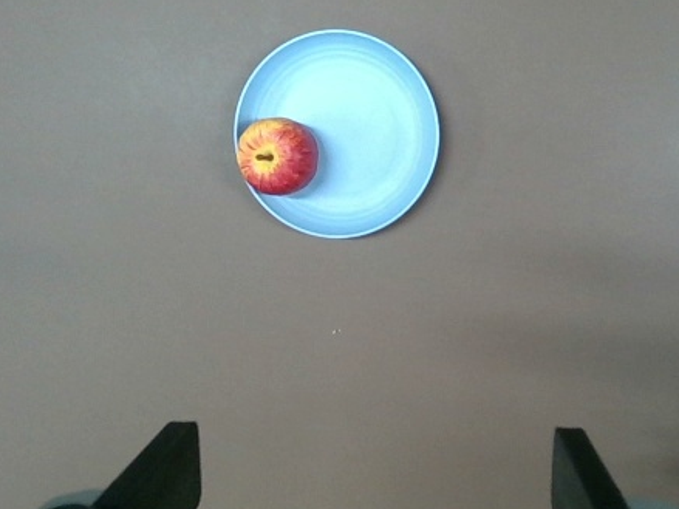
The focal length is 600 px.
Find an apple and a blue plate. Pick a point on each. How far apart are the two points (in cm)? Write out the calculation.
Apple: pixel (277, 147), depth ≈ 54.6 cm
Blue plate: pixel (342, 82), depth ≈ 58.5 cm
Gap in the image plane ≈ 8.8 cm
Depth gap = 58.5 - 54.6 = 3.9 cm
Total distance = √(gap in the image plane² + depth gap²) = √(8.8² + 3.9²) = 9.6 cm
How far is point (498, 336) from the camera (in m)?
0.617
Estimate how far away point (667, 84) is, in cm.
58.1
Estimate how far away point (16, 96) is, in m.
0.605
